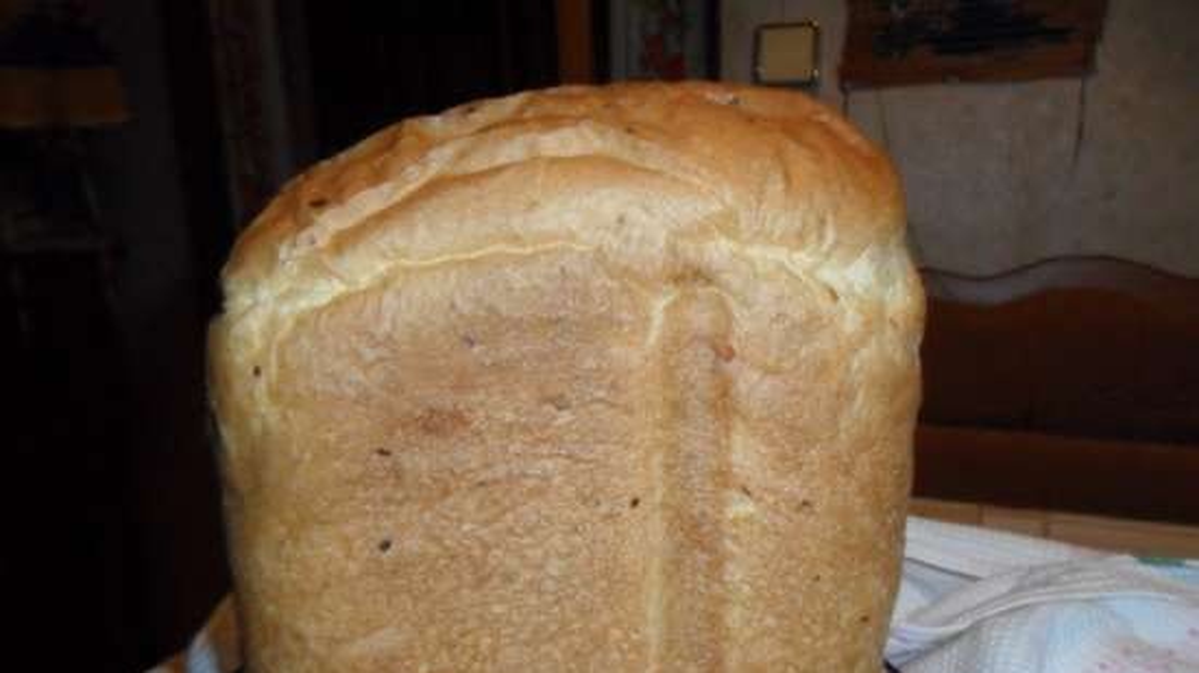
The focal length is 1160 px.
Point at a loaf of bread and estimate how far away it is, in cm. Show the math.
Location: (576, 390)
Edges: (223, 456), (916, 325)
Size in pixels = √((916 − 223)² + (456 − 325)²) = 705 px
Actual size ≈ 18.0 cm
Depth = focal length × actual size ÷ size in pixels = 1160 × 18.0 ÷ 705 = 29.6 cm
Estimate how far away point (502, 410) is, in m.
0.29
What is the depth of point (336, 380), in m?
0.29
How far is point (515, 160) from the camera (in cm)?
28.6
